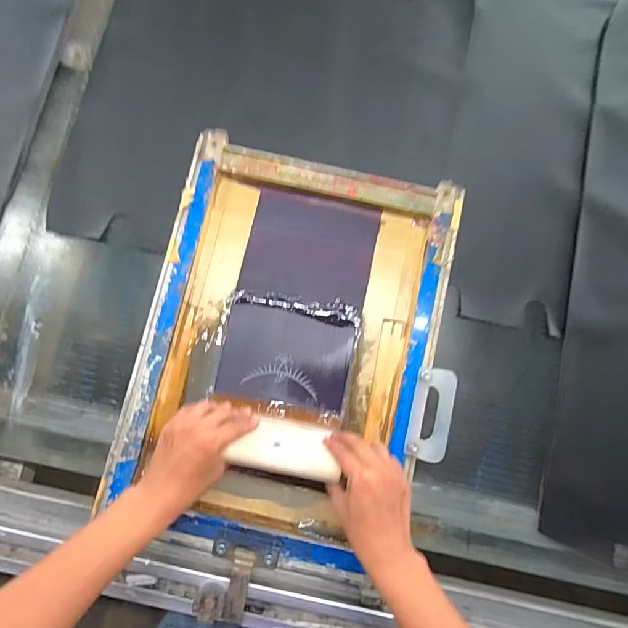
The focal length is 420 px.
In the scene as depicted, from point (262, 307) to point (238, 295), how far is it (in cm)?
4.0

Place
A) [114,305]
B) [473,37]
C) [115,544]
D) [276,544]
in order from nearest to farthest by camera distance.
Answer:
1. [115,544]
2. [276,544]
3. [114,305]
4. [473,37]

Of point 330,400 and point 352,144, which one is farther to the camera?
point 352,144

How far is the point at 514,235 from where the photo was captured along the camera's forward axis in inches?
24.92

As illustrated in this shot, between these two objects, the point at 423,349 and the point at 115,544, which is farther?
the point at 423,349

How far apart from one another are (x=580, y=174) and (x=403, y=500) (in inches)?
21.41

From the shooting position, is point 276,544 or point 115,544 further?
point 276,544

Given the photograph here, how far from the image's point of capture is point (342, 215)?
0.626 metres

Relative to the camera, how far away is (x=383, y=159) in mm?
673

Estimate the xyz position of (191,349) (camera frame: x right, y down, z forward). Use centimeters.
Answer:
(-17.4, 5.1, 58.6)

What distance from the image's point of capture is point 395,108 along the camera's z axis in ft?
2.164

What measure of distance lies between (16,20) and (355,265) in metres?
0.638

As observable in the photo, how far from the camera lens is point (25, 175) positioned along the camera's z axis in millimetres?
612

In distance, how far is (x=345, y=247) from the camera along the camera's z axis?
2.037ft

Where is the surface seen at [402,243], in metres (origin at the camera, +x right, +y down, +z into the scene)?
(0.130, -0.104, 0.625)

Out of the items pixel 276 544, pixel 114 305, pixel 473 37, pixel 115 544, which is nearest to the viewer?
pixel 115 544

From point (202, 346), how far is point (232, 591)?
0.313 m

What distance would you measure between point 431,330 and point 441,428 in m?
0.134

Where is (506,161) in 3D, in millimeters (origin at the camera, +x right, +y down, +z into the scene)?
(287, -228, 640)

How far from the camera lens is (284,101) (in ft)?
2.182

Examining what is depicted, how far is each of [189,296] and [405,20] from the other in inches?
20.88

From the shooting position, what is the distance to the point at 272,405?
57.8cm

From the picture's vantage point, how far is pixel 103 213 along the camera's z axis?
1.975 ft
